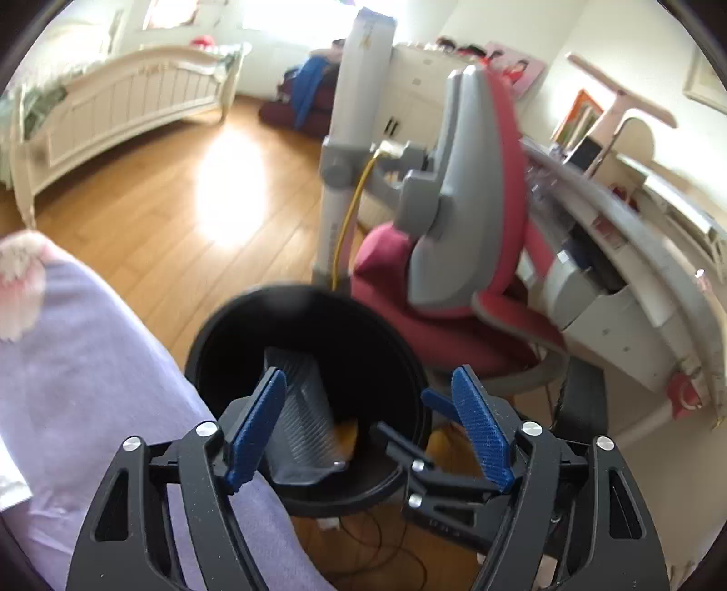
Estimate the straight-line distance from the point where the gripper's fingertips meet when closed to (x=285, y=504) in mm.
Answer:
151

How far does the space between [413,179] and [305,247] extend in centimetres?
81.6

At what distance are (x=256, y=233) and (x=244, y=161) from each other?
0.71m

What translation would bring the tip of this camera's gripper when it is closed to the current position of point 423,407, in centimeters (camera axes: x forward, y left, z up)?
(17.6, -6.7, -8.5)

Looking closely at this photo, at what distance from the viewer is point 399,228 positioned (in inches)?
15.20

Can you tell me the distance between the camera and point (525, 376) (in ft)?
1.31

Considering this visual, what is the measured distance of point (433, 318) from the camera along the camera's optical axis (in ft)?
1.47

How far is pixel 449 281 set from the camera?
0.38 m

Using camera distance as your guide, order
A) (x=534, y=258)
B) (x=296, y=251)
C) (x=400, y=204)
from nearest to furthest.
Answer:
(x=534, y=258) → (x=400, y=204) → (x=296, y=251)

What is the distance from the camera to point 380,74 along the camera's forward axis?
32.6cm

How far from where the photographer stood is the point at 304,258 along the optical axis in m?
1.05

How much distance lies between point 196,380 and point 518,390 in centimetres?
45.7

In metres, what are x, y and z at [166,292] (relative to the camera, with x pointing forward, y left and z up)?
(0.706, 0.611, 0.036)

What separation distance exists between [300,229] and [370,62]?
2.961ft

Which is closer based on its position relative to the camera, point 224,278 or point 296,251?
point 224,278

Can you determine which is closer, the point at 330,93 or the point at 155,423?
the point at 155,423

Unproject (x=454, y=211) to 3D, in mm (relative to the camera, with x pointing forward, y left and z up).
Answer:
(342, -116, 122)

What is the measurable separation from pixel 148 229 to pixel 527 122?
92.63 inches

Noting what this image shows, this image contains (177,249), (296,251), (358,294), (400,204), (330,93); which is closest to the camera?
(400,204)

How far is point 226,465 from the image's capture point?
6.3 cm

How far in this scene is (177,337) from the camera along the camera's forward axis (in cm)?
64.4

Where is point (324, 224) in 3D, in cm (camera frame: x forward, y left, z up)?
(52.1, 7.8, 15.2)

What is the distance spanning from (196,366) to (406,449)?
197mm

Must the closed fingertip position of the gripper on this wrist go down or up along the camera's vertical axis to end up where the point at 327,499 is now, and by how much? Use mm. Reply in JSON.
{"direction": "down", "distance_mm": 143}

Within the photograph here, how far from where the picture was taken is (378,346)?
1.211ft

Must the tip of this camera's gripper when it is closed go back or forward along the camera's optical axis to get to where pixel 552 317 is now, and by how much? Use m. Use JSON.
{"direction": "forward", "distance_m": 0.078}

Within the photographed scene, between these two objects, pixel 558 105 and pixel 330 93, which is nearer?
pixel 558 105
